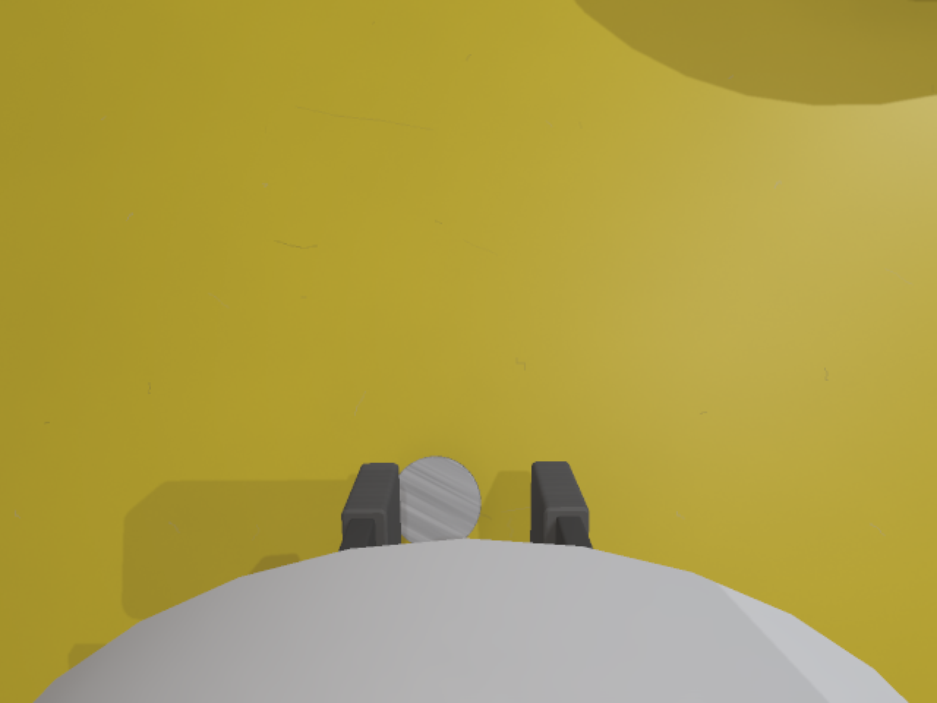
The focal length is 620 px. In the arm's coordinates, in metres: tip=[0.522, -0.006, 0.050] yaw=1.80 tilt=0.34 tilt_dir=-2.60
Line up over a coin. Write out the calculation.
Coin: pixel (438, 500)
Spot straight below the gripper: (474, 496)
Gap right in the picture ~ -0.009 m
Gap up in the picture ~ -0.001 m
Picture right, in the arm's axes = (cos(yaw), sin(yaw)) = (cos(1.80), sin(1.80)) = (-0.227, 0.974)
Picture up, in the arm's axes = (-sin(yaw), cos(yaw)) = (-0.974, -0.227)
Move = gap right * picture right + gap up * picture up = -0.009 * (-0.227, 0.974) + (-0.001) * (-0.974, -0.227) = (0.003, -0.009) m
Target = tip + move = (0.522, -0.006) + (0.003, -0.009) = (0.525, -0.015) m
Distance to move = sqrt(0.003**2 + (-0.009)**2) = 0.009 m
Lined up before the move (within 0.02 m)? 0.009 < 0.02, so yes
